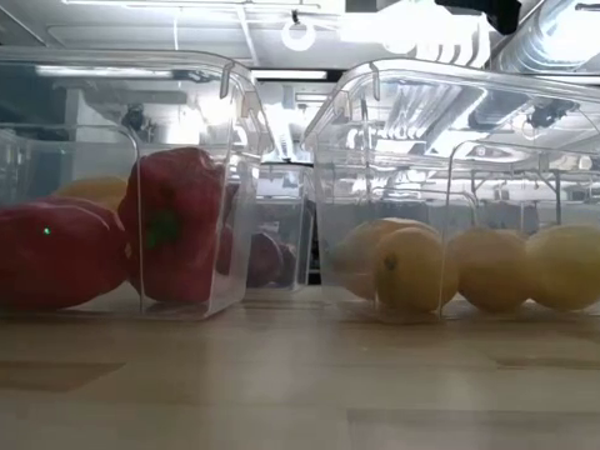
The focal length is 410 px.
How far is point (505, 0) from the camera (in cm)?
50.1
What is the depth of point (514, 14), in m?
0.489
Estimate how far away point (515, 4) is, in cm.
48.0
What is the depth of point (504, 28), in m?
0.500
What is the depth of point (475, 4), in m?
0.485
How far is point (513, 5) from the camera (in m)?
0.481
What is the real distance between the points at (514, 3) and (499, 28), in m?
0.036
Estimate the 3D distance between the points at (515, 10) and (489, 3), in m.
0.034
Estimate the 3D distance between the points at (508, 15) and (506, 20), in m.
0.006
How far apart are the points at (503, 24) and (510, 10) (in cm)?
1.6
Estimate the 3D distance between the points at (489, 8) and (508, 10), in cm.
2.2
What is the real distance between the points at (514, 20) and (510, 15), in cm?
0.9
